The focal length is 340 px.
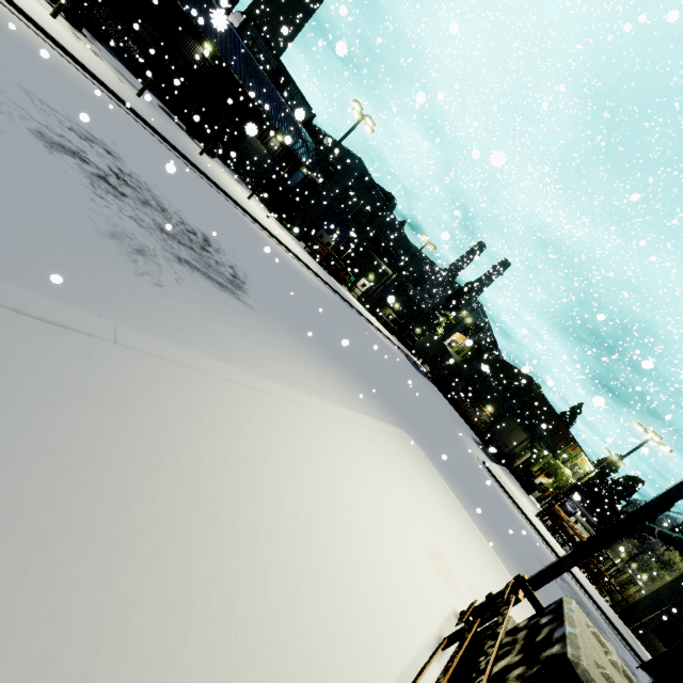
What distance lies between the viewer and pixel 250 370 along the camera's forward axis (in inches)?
249

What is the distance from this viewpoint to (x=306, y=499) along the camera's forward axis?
453cm

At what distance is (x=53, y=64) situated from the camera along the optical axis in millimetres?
10742

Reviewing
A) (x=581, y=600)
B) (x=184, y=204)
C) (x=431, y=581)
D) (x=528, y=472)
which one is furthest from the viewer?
(x=528, y=472)

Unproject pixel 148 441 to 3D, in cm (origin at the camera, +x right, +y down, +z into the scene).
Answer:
(-182, 94, 322)

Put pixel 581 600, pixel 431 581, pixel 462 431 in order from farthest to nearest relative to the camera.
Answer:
pixel 462 431
pixel 581 600
pixel 431 581

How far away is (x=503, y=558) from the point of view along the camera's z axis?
37.0ft

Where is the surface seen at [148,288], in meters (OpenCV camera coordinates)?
(-3.23, -0.89, 5.72)

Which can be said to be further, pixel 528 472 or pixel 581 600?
pixel 528 472

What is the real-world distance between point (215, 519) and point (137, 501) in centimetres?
75

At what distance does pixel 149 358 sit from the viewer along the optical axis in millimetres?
4066

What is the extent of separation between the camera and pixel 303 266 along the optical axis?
2405 cm

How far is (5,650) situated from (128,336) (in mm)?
2921

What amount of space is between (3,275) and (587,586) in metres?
29.8

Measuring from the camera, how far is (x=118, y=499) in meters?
2.63

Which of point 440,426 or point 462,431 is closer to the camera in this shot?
point 440,426

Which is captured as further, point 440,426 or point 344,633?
point 440,426

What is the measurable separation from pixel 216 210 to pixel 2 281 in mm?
12458

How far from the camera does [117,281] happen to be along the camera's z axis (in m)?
5.17

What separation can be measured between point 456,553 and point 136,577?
7.11 metres

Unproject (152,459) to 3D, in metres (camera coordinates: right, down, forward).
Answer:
(-1.73, 1.08, 3.13)

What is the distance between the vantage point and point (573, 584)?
62.4 feet

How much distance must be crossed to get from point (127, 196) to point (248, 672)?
890 cm
